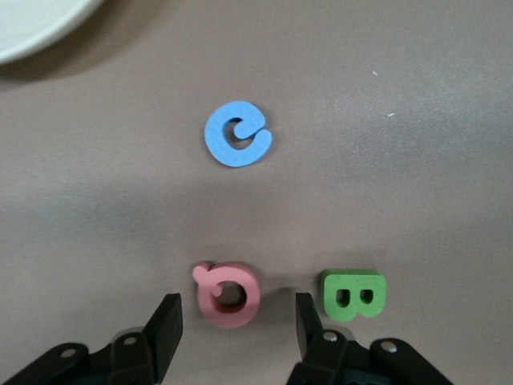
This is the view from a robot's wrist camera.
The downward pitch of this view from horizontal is 85°.
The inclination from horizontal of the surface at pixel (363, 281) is 7°.
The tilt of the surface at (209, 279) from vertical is 88°.
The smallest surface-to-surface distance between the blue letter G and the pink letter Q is 4.9 centimeters.
